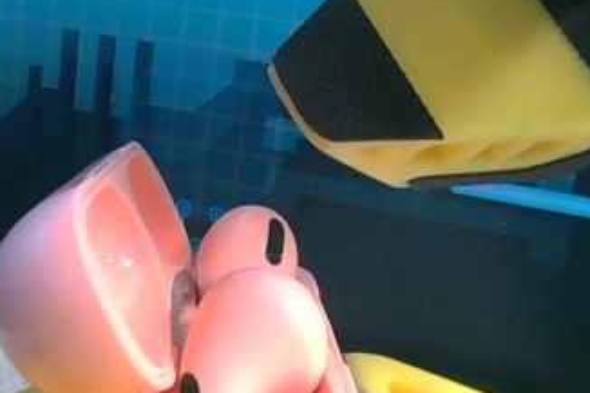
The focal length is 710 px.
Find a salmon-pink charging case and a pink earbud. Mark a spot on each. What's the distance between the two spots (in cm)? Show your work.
Salmon-pink charging case: pixel (91, 270), depth ≈ 6.1 cm
Pink earbud: pixel (256, 345), depth ≈ 6.8 cm
Offset across the image ≈ 1.7 cm
Depth offset = 6.8 - 6.1 = 0.7 cm
Straight-line distance = √(offset across the image² + depth offset²) = √(1.7² + 0.7²) = 1.8 cm
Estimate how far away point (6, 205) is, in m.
0.812
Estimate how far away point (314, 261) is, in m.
0.727
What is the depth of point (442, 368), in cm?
70.8
